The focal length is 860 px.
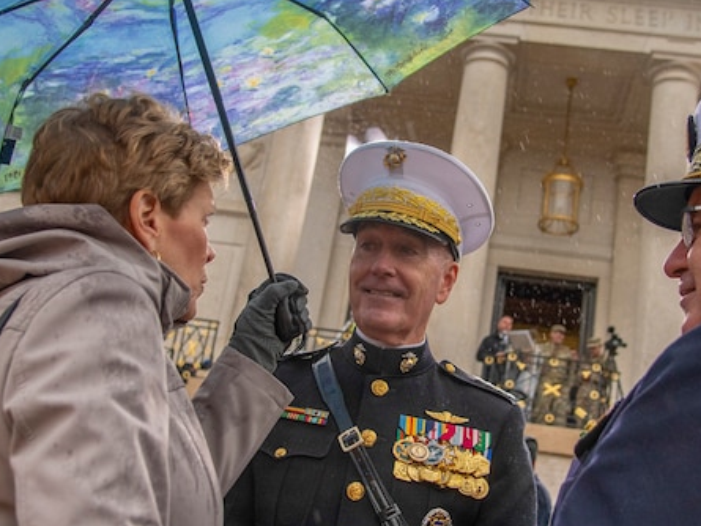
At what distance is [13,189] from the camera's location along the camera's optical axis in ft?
9.93

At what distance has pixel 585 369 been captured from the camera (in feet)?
44.1

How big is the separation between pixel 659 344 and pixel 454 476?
1103cm

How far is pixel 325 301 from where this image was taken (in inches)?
720

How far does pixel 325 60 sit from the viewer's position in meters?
3.18

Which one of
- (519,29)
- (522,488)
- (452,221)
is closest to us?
(522,488)

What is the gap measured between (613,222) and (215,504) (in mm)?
17486

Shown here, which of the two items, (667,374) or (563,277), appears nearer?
(667,374)

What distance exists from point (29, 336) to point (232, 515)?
1.33 metres

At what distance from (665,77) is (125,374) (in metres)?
15.2

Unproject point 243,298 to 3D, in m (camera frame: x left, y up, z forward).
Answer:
(1.91, -0.64, 15.49)

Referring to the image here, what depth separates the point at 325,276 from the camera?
724 inches

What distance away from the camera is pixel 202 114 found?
3119 millimetres

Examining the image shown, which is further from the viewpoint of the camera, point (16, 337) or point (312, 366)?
point (312, 366)

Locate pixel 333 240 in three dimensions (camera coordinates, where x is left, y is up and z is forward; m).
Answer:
(0.36, 0.49, 18.63)

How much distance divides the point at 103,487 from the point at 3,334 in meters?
0.36

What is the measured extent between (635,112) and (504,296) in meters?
4.93

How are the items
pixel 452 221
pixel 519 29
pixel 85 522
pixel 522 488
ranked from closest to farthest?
pixel 85 522 < pixel 522 488 < pixel 452 221 < pixel 519 29

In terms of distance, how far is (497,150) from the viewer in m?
14.8

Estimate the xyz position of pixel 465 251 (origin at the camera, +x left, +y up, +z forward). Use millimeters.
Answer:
(-461, 47, 3398)

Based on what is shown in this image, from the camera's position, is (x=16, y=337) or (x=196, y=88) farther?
(x=196, y=88)

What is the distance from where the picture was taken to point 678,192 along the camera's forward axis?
6.54ft

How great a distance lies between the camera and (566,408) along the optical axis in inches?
531
